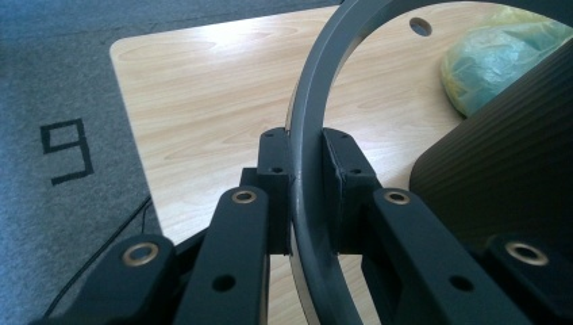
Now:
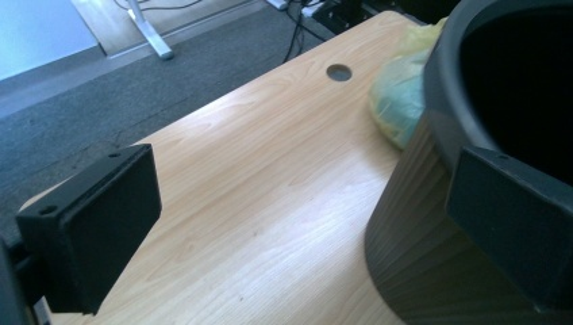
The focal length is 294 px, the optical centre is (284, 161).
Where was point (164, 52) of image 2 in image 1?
out of view
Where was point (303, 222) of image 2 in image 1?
[364, 140]
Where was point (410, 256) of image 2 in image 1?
[481, 173]
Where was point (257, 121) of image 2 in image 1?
hidden
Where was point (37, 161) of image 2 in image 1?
[65, 24]
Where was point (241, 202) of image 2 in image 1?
hidden
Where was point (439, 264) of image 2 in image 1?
[519, 175]
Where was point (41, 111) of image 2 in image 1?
out of view
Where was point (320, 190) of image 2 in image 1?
[384, 120]
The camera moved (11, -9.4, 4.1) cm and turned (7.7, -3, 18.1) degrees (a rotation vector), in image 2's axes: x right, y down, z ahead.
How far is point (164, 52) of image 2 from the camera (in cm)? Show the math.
In image 1: out of view, so can't triangulate
Depth by eye ~ 146.3 cm
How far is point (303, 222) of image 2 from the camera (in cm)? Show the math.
In image 1: (364, 140)
Lens distortion: small
Corrected for the turn = (364, 140) rotated by (-7.7, 3, -18.1) degrees = (376, 152)
Parallax in x = 376 - 303 = 73 px
Pixels from centre = 376 - 284 = 92 px
Depth = (focal length * move right - pixels from centre * move ahead) / parallax = (294 * 11 - 92 * 4.1) / 73 = (3234 - 377.2) / 73 = 2856.8 / 73 = 39.1 cm
